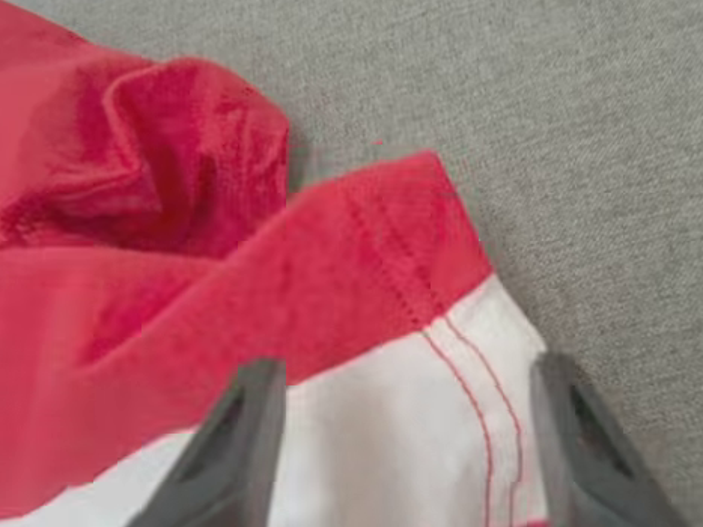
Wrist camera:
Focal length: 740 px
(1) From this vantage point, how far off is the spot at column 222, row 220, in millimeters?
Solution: 197 millimeters or so.
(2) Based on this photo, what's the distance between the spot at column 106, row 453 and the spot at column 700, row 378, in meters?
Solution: Roughly 0.124 meters in a straight line.
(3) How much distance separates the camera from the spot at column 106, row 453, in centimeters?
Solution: Close to 15.7 centimeters.
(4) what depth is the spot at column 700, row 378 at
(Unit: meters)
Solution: Its depth is about 0.142 meters.
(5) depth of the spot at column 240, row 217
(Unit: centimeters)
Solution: I'd estimate 19.6 centimeters.
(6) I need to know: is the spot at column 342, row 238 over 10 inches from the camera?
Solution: No.
